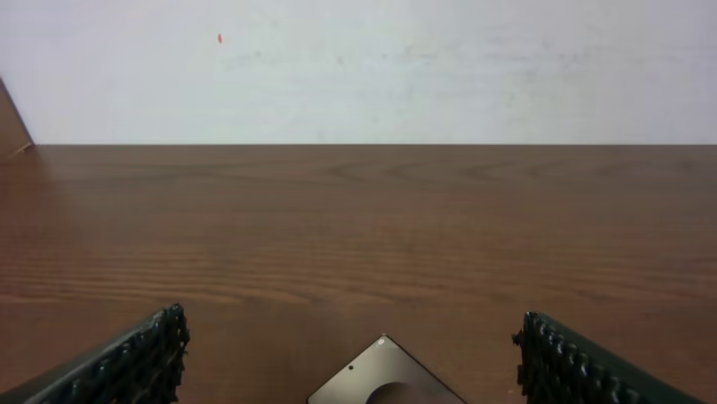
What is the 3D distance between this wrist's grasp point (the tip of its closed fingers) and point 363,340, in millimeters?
205

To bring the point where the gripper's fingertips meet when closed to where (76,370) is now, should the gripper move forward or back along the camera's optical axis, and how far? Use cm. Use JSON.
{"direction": "back", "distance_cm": 3.1}

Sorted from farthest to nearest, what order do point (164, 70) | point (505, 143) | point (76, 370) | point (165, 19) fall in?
point (505, 143), point (164, 70), point (165, 19), point (76, 370)

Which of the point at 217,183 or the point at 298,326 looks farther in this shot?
the point at 217,183

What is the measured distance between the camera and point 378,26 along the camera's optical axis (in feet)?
1.721

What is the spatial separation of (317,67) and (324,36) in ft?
0.149

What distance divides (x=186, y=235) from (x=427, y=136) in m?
0.398

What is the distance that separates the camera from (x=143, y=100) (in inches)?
22.44

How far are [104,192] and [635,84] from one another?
801 mm

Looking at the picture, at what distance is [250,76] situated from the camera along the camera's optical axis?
0.556 meters

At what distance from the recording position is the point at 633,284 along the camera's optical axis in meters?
0.341

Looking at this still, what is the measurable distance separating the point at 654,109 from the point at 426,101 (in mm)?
382

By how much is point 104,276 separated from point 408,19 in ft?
1.603

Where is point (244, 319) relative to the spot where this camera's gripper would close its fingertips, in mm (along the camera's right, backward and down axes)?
(-97, -207, 63)

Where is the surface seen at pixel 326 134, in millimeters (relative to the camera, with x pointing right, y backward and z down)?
(-59, -605, -113)

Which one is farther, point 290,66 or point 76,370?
point 290,66

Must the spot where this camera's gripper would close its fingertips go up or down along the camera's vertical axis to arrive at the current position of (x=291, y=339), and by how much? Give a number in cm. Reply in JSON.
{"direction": "down", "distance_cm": 7.4}

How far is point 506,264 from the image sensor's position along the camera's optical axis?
1.194 ft

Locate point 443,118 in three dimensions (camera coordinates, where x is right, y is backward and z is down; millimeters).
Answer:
(133, -596, -137)

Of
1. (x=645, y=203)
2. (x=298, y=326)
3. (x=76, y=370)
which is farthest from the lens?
(x=645, y=203)

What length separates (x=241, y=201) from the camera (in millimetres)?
459

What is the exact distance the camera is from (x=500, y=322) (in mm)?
303

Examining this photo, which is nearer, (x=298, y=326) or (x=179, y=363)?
(x=179, y=363)

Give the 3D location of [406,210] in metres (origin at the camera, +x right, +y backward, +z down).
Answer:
(0.054, -0.445, 0.010)

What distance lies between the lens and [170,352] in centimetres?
8.5

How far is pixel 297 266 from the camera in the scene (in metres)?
0.358

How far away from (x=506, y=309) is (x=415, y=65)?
38.5cm
